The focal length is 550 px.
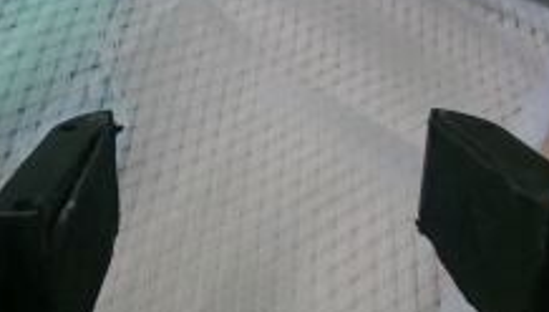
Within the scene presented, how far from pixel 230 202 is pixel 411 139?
0.249 feet

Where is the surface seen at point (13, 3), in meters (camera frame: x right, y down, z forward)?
(-0.096, -0.056, 0.189)

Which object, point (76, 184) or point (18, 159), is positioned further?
point (18, 159)

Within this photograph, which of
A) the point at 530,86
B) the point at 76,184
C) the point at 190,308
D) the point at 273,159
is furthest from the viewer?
the point at 530,86

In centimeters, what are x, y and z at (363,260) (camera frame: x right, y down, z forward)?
(2.9, 3.4, 18.7)

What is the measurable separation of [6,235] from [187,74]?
15.0cm

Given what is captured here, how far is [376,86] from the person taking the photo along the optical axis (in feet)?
0.741

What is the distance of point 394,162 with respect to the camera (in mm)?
208

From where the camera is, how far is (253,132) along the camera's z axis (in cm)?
20.5

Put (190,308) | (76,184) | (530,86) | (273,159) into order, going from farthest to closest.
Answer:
(530,86)
(273,159)
(190,308)
(76,184)

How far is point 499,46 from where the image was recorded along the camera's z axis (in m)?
0.250

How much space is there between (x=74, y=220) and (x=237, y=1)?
179mm

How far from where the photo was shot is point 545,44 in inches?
10.06

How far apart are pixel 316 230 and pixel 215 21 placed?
99 mm

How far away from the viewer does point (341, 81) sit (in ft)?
0.736

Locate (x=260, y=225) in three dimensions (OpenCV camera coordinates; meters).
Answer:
(-0.005, 0.023, 0.187)

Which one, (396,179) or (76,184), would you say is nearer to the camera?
(76,184)

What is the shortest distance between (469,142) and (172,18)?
161mm

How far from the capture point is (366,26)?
24.2 centimetres

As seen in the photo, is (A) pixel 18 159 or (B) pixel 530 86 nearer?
(A) pixel 18 159

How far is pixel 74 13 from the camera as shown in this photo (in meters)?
0.196

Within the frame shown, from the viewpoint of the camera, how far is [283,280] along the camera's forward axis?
0.588 feet

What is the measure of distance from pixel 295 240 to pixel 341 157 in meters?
0.038
